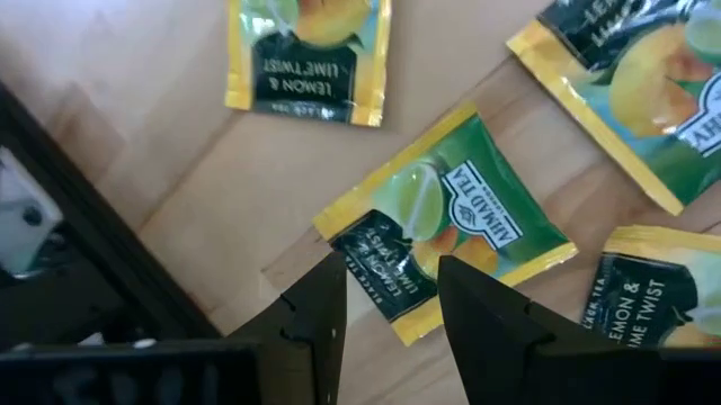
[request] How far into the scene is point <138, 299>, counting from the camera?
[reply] Maybe 0.186 meters.
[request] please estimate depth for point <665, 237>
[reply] Roughly 0.127 meters from the viewpoint.
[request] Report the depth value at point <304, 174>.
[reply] 0.158 meters or so.
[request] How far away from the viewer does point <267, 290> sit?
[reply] Looks like 0.181 meters.
